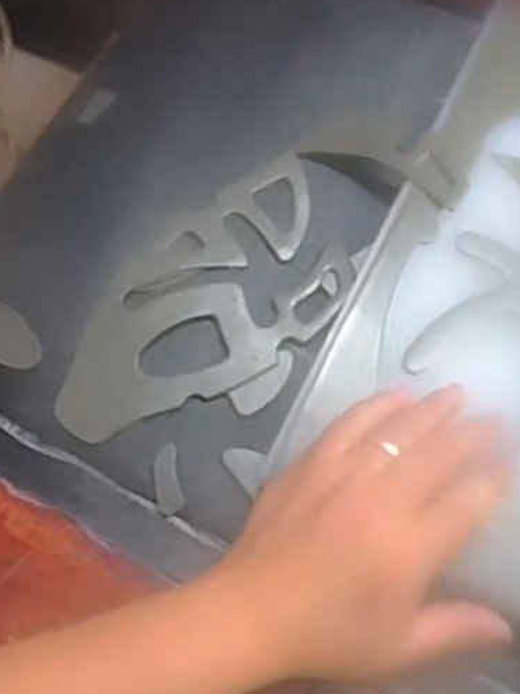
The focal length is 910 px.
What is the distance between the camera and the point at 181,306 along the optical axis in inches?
19.79

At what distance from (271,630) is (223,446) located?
11.1 cm

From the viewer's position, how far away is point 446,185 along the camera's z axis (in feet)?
1.612

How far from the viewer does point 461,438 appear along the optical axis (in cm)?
42.0

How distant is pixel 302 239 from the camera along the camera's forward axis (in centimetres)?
52.0

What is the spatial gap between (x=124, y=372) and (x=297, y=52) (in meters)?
0.234

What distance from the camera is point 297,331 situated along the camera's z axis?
0.501 m

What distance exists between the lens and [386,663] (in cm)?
39.9

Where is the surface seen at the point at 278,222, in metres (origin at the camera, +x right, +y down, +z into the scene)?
(0.011, -0.072, 0.524)

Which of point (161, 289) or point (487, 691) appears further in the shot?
point (161, 289)

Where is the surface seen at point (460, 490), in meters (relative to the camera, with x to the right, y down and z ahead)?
(0.089, 0.063, 0.412)

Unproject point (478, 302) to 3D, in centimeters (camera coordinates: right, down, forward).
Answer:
(11.4, -2.4, 47.4)

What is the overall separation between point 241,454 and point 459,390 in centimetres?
11.8

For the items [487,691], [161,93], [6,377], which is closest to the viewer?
[487,691]

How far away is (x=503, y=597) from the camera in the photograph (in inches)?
17.70

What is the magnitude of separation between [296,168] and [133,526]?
0.723 ft

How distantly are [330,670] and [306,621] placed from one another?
2.2cm

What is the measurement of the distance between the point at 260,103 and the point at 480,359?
211 millimetres

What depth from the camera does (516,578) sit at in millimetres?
449

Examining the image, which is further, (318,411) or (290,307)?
(290,307)

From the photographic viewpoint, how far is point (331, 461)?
0.423 metres

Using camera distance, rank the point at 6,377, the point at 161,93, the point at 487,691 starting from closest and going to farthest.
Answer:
1. the point at 487,691
2. the point at 6,377
3. the point at 161,93

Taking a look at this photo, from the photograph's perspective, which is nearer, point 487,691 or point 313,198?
point 487,691
